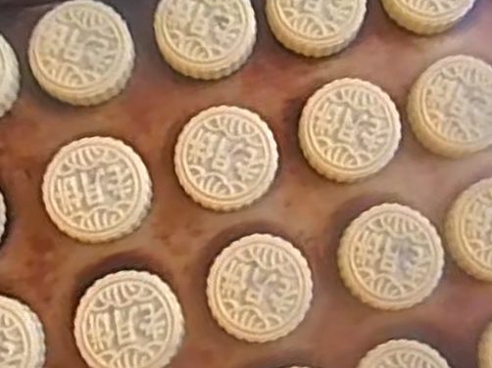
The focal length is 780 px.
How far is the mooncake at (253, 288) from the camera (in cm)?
54.0
